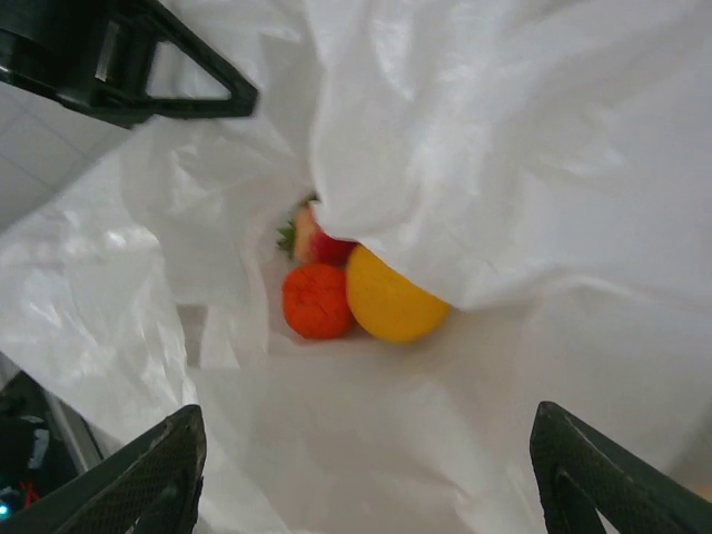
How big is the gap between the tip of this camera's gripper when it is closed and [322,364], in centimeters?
24.9

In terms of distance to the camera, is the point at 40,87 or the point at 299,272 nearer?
the point at 40,87

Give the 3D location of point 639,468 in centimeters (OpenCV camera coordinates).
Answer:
(4.2, 3.0, 6.4)

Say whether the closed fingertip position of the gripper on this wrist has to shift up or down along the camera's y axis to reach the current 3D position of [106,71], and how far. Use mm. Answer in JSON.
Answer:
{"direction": "up", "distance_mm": 127}

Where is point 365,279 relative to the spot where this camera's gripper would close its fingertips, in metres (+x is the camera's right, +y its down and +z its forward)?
(0.002, -0.026, 0.211)

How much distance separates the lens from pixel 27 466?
15.38 inches

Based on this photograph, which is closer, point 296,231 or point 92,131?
point 296,231

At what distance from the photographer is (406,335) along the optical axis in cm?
30.2

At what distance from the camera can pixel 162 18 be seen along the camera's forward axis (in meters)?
0.205

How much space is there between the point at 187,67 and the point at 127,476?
0.213m

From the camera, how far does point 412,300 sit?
292mm

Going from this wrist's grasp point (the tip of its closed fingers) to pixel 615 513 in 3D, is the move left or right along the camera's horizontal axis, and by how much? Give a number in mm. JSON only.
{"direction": "right", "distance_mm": 36}

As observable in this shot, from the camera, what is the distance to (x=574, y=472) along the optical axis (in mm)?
76

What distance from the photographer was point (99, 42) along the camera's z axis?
0.201m

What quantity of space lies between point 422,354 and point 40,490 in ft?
1.176

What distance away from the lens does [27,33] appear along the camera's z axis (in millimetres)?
182

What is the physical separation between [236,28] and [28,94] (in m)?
0.485

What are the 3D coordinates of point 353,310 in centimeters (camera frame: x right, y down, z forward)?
(-0.5, 3.2, 32.0)

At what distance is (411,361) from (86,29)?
0.268 metres

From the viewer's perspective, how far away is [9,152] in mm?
555

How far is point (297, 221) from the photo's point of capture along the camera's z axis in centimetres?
38.1

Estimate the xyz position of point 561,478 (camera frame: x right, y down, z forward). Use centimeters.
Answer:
(3.8, 4.0, 8.1)

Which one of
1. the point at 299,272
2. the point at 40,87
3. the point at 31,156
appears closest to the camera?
the point at 40,87

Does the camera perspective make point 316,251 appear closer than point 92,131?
Yes

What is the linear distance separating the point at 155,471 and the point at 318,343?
0.280 metres

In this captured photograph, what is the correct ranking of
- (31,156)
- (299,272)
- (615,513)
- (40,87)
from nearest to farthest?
1. (615,513)
2. (40,87)
3. (299,272)
4. (31,156)

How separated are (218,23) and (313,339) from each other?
22.7 cm
